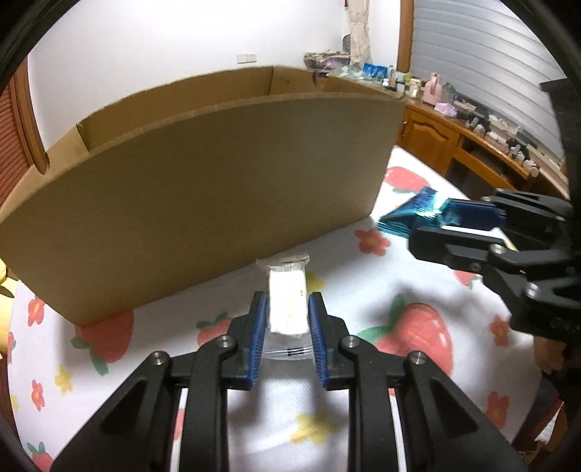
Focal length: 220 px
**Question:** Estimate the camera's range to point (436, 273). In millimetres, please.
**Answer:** 174 mm.

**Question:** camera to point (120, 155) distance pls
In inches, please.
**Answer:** 2.8 in.

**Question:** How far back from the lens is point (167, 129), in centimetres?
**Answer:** 7.5 cm.

